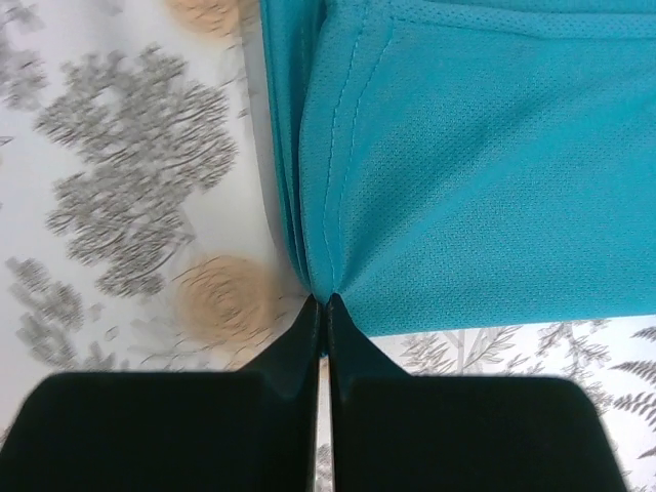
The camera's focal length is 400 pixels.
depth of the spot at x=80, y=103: 4.9in
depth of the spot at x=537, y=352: 6.9in
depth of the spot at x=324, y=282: 5.6in
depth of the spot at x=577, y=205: 5.9in
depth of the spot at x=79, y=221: 5.4in
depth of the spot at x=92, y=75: 4.8in
